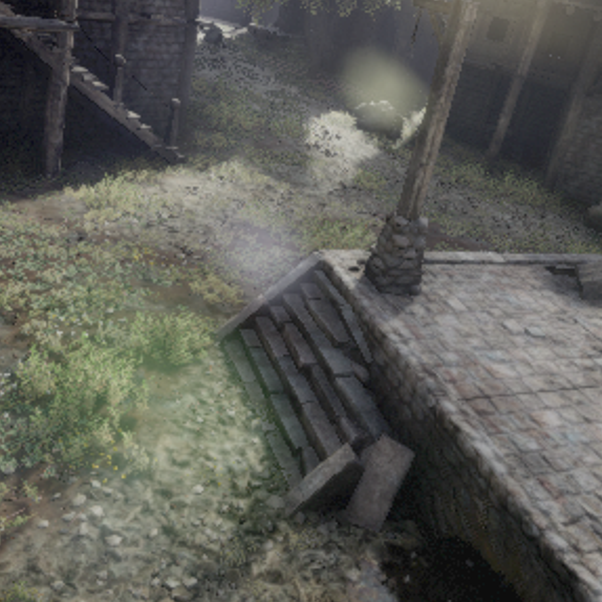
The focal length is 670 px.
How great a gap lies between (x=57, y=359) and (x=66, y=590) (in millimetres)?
3306

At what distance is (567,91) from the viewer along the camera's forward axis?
81.7 ft

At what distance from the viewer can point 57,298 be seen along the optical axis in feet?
38.6

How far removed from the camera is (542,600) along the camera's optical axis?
7.24 meters

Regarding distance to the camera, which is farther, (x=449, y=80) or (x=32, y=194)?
(x=32, y=194)

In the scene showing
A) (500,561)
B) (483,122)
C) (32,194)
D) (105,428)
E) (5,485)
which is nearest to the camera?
(500,561)

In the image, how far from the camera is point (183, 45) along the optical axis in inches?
770

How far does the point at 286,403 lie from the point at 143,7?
1311cm

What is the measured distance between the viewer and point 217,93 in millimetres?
24145

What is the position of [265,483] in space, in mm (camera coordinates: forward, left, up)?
(9359, 433, -2227)

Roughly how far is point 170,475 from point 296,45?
32.3 m

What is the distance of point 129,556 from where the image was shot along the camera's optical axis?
8.08 m

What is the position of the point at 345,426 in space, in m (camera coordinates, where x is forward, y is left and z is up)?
(9.50, -0.61, -1.57)

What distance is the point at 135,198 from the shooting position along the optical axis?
52.6ft

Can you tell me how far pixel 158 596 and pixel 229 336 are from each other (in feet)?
15.6

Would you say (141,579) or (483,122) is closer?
(141,579)

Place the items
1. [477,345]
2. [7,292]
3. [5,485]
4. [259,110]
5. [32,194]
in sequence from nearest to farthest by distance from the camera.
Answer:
[5,485]
[477,345]
[7,292]
[32,194]
[259,110]

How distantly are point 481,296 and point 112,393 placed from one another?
6249 millimetres

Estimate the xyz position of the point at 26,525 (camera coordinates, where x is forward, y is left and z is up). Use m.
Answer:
(8.17, 2.98, -2.33)

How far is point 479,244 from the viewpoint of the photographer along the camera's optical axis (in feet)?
60.2

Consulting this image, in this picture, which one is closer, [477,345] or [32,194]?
[477,345]

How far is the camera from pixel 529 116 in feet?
91.4

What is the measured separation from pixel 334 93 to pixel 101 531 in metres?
25.9
